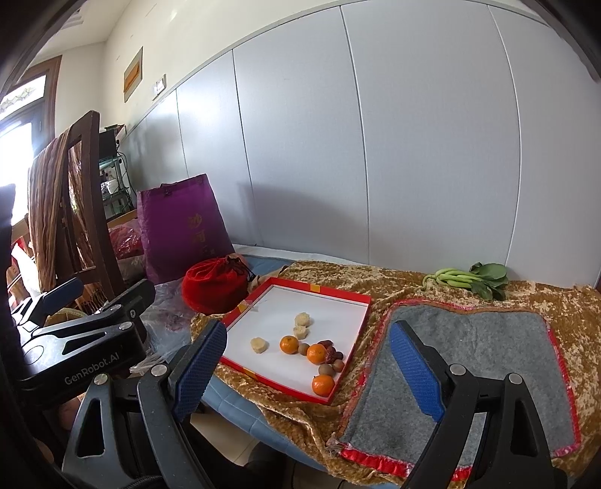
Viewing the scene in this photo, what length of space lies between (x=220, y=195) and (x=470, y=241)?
0.851 metres

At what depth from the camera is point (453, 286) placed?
49.1cm

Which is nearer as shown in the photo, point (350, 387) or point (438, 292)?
point (350, 387)

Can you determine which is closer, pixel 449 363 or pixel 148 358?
pixel 449 363

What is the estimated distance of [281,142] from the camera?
609 mm

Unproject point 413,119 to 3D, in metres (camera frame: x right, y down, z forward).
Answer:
(0.241, -0.311, 0.413)

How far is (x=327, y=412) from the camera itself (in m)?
0.273

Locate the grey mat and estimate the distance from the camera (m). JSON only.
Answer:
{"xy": [480, 357], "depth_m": 0.303}

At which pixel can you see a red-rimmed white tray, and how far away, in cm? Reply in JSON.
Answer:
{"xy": [319, 291], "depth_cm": 54.1}

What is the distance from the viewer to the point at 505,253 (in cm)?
41.8

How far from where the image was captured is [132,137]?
1.070 metres

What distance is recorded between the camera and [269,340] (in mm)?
429

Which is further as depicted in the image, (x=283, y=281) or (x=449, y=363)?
(x=283, y=281)

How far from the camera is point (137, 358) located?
86 mm

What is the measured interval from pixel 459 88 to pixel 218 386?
2.515 feet

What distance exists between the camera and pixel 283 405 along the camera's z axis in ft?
0.898

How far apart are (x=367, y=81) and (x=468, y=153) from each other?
0.933ft

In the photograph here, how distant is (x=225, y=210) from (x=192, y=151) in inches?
12.30

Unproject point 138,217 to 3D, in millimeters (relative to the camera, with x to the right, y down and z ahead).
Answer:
(-466, -110, 512)
